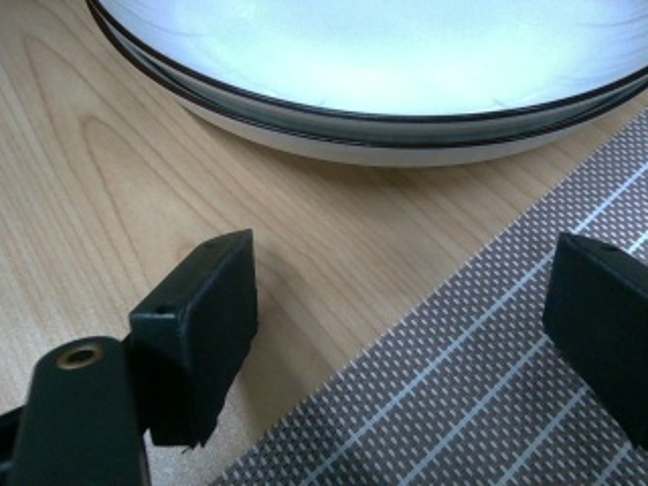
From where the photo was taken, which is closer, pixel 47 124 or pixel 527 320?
pixel 527 320

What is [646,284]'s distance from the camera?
0.065 meters

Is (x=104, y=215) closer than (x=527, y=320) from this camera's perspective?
No

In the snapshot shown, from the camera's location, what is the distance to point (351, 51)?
133 millimetres

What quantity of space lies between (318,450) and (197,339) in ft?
0.138

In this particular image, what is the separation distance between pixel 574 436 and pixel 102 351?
0.091 m

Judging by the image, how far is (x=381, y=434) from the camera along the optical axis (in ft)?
0.302

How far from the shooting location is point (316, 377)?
0.099 m

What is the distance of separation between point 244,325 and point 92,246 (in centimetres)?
5.7

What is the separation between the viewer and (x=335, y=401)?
0.096 m

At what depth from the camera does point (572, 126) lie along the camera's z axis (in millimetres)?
90

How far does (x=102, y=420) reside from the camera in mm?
52

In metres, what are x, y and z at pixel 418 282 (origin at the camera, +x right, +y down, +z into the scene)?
(0.024, 0.010, 0.108)

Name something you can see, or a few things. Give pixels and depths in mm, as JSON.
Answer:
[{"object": "striped placemat", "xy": [499, 343], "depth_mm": 99}]

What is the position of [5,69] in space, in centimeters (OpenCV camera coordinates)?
(-10.6, -5.8, 15.4)

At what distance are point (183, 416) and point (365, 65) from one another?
10.5 cm

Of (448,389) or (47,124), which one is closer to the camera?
(448,389)

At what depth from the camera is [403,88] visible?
122mm
